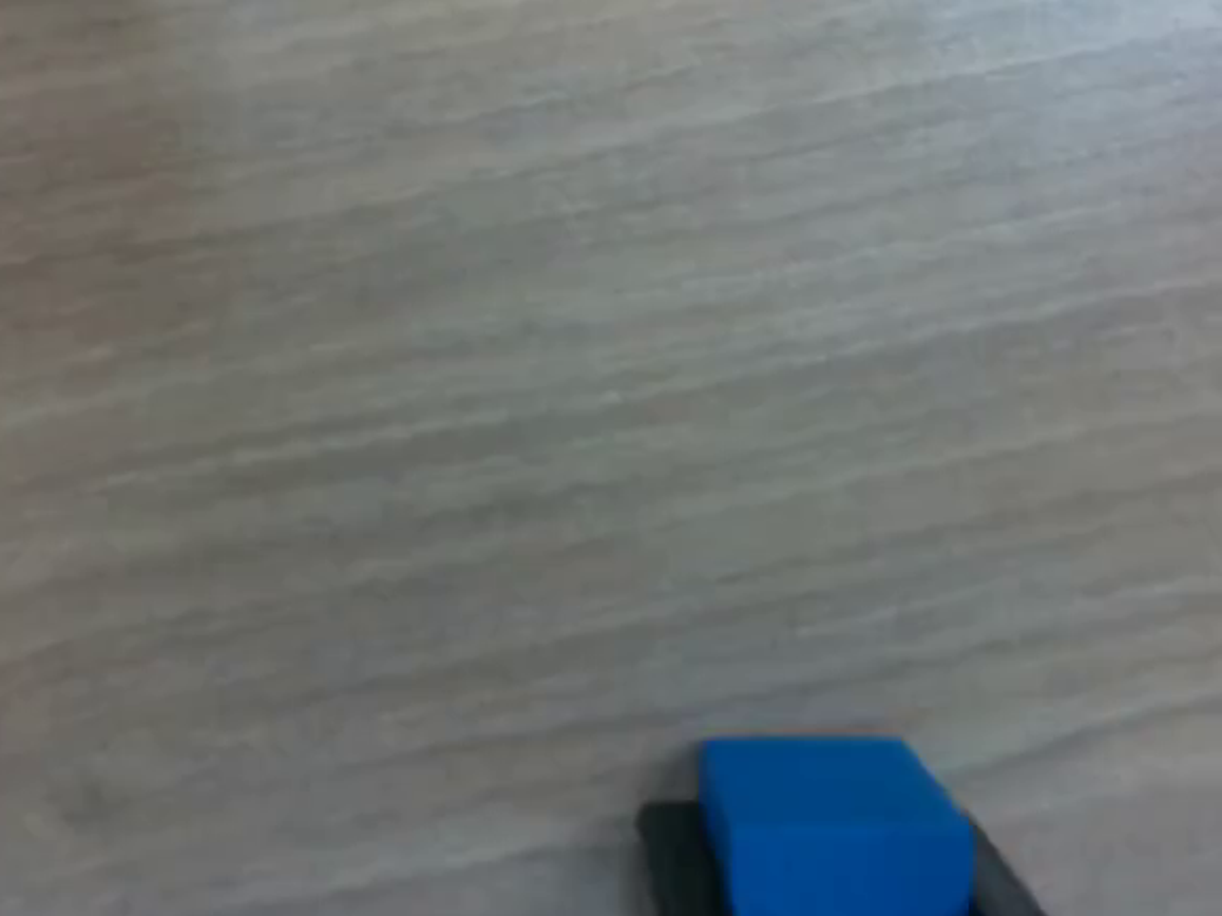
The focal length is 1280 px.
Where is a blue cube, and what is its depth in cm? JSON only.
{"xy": [838, 843], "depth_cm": 13.5}
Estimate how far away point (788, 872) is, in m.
0.136
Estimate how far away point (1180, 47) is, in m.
0.154
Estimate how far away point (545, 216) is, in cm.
15.1
